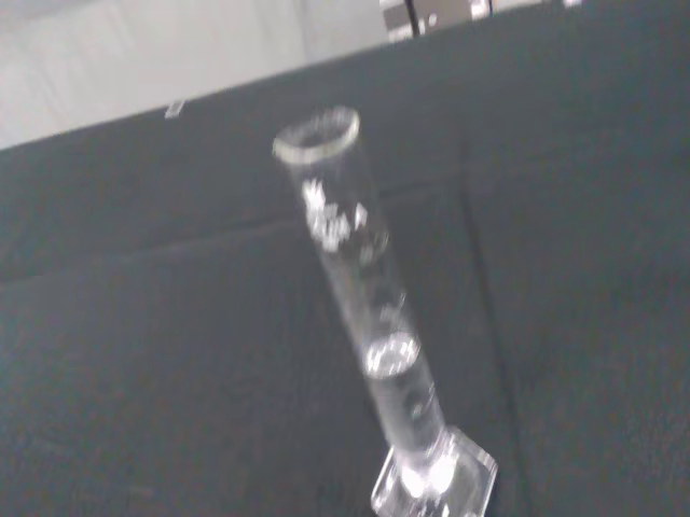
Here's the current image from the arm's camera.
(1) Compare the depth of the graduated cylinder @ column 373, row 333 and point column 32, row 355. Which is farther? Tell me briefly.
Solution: Point column 32, row 355 is more distant.
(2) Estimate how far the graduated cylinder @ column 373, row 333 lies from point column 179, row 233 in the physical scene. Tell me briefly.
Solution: Looks like 389 mm.
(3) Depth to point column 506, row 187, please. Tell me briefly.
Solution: 517 mm, roughly.
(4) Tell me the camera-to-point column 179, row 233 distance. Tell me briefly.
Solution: Point column 179, row 233 sits about 608 mm away.
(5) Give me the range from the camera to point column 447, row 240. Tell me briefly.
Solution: 486 mm or so.
